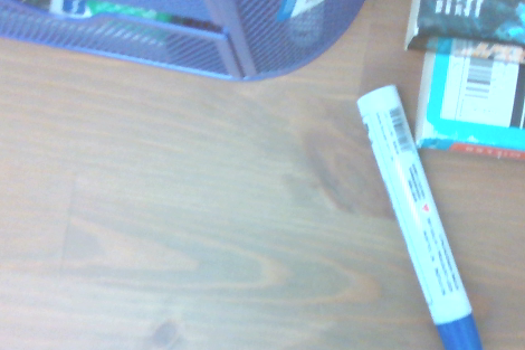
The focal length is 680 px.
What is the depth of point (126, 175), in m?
0.29
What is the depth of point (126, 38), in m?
0.26
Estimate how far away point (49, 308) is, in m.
0.30
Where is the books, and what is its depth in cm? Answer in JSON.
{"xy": [524, 86], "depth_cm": 25.8}
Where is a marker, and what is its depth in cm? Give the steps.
Location: (429, 248)
Opposite edges: (411, 260), (449, 247)
Apparent size = sqrt((449 - 411)**2 + (260 - 247)**2) = 40 px
True size ~ 1.6 cm
Distance from the camera = focal length * true size / apparent size = 680 * 1.6 / 40 = 27.2 cm
